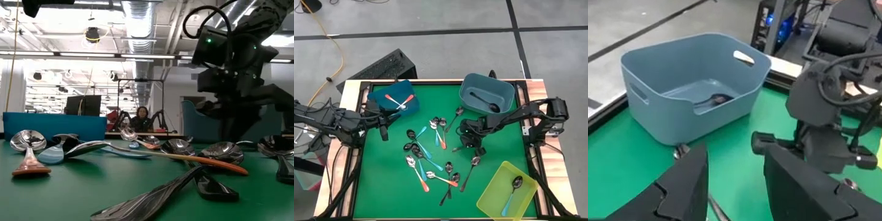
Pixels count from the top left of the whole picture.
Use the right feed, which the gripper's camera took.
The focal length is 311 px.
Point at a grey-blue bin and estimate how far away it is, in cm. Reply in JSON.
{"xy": [685, 85], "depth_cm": 70.0}
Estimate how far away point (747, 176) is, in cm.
51.6
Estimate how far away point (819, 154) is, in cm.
40.8
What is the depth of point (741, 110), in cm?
61.1
